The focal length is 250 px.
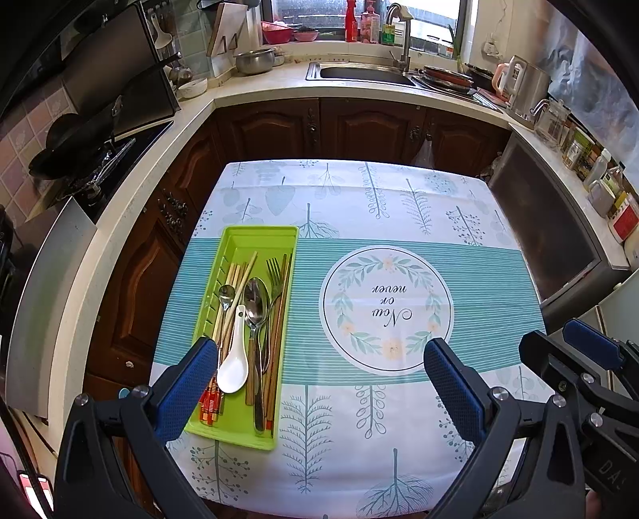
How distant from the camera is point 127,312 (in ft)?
1.186

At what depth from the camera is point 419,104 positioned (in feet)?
2.005

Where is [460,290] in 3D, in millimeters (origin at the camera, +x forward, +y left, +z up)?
(348, -229, -31)

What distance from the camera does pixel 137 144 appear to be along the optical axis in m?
0.470

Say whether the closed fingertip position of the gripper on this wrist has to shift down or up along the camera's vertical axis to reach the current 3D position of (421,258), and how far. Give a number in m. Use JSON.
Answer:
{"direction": "up", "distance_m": 0.055}

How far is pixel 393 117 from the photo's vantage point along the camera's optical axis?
0.676 meters

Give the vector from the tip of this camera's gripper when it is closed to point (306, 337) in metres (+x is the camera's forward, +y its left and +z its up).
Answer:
(0.186, 0.015, -0.053)

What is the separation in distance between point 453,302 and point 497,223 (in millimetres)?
255

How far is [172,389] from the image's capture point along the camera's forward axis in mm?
70

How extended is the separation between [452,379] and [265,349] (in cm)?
25.5

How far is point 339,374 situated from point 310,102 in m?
0.746

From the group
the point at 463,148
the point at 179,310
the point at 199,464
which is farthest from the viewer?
the point at 463,148

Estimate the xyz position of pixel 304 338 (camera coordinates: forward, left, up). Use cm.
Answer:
(31.6, 1.7, -8.9)

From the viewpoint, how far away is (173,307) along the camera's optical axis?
0.338 metres

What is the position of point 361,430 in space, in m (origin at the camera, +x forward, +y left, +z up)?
(0.251, -0.053, -0.195)

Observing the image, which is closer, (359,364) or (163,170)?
(359,364)

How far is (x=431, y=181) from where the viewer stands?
0.490 m

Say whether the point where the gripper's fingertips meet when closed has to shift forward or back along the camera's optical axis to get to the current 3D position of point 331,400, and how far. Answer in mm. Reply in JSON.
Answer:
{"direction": "forward", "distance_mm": 142}

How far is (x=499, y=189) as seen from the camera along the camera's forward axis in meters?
0.735

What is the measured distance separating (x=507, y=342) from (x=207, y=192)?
2.767 feet

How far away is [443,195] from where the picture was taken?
46.9cm

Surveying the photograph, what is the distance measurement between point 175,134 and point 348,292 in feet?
1.827

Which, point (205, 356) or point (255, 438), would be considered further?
point (255, 438)

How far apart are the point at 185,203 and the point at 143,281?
229mm

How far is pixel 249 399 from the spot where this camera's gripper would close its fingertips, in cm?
20.2

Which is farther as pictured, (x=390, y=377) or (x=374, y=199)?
(x=374, y=199)

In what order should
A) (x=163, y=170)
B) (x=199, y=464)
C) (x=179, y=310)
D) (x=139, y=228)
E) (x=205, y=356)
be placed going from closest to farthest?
1. (x=205, y=356)
2. (x=199, y=464)
3. (x=179, y=310)
4. (x=139, y=228)
5. (x=163, y=170)
